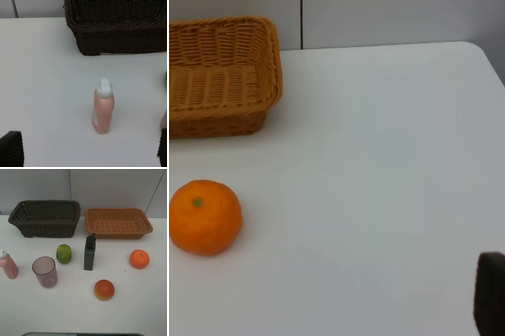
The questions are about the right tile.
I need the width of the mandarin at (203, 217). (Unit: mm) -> 73 millimetres
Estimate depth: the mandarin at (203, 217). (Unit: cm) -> 41.1 centimetres
